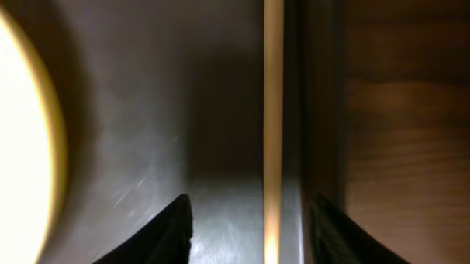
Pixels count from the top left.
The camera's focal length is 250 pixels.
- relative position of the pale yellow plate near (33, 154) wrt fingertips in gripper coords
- 3.5 inches left, 0.7 inches up, 0.6 inches forward.
